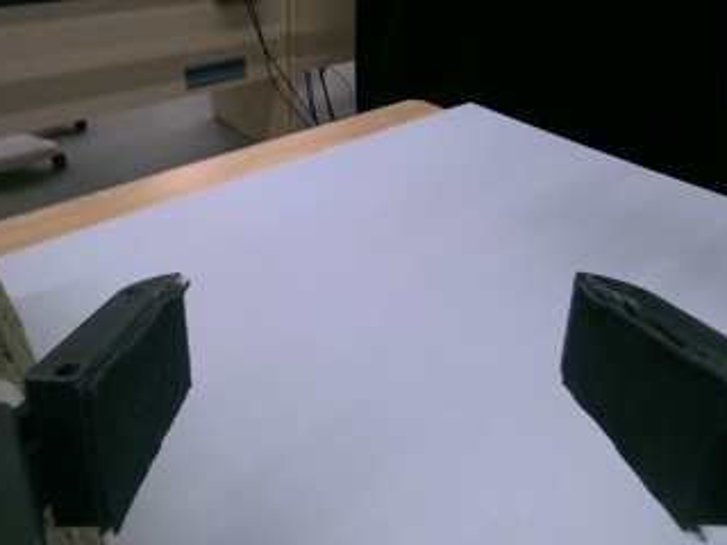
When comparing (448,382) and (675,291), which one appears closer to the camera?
(448,382)

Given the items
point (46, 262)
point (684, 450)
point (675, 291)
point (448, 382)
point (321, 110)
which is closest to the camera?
point (684, 450)

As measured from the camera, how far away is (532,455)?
0.914 feet

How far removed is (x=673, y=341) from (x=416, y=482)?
20.9 cm

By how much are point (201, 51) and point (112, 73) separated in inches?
11.06

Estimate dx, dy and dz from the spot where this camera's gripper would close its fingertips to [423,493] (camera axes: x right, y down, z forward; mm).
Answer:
(29, 107, 142)

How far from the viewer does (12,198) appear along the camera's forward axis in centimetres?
149.1

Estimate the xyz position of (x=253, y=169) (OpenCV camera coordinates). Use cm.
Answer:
(-12.5, -11.6, 54.4)

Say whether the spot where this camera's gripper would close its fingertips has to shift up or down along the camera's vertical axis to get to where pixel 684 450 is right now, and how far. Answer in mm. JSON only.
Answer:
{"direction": "down", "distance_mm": 19}

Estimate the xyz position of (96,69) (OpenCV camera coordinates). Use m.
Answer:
(-0.720, -0.549, 1.261)

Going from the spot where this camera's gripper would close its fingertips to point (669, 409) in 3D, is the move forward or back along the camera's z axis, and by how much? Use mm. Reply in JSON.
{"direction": "back", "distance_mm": 37}

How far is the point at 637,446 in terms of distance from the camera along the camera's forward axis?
82mm

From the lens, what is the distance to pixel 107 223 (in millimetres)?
422

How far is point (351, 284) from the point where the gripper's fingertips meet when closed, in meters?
0.267

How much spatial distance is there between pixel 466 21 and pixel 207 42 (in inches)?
30.41

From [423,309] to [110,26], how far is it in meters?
1.311

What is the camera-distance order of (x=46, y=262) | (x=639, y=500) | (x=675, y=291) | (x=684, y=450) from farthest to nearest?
(x=675, y=291) → (x=46, y=262) → (x=639, y=500) → (x=684, y=450)

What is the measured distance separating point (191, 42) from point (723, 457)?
162.1cm

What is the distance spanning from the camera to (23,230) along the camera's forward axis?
0.431m

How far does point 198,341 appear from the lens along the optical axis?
1.058 ft

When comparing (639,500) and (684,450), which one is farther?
(639,500)

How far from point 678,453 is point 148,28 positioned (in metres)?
1.557

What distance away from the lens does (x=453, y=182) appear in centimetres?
52.5

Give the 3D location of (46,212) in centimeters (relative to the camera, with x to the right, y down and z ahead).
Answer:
(-31.1, -5.9, 45.6)

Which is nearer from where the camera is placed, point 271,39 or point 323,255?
point 323,255

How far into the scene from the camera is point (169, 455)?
0.257 metres

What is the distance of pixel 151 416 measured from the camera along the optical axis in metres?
0.080
